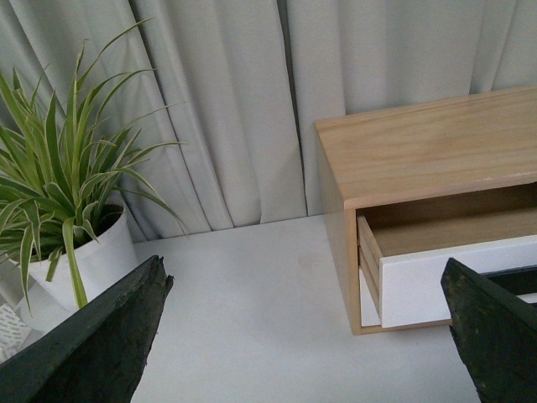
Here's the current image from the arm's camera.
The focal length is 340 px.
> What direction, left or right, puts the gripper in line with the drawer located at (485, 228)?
Right
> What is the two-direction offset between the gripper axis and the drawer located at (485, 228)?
Right 0.244 m; down 0.147 m
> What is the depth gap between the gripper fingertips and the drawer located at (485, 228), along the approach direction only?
0.244 m
